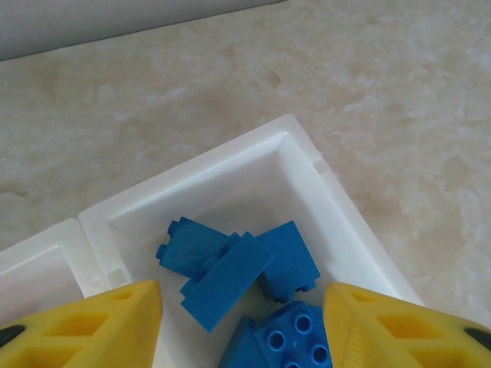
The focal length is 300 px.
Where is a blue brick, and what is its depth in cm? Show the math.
Pixel: (195, 241)
Edge pixels: (181, 274), (202, 224)
Span in pixels = √((202 − 181)² + (274 − 224)²) = 54 px
True span ≈ 3.1 cm
Depth = focal length × true span / span in pixels = 300 × 3.1 / 54 = 17.2 cm
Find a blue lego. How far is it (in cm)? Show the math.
Pixel: (292, 272)
Edge pixels: (266, 232), (295, 290)
Span in pixels = √((295 − 266)² + (290 − 232)²) = 65 px
True span ≈ 3.9 cm
Depth = focal length × true span / span in pixels = 300 × 3.9 / 65 = 18.0 cm
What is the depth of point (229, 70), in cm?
26.6
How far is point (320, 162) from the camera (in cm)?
15.9
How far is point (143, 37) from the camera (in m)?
0.268
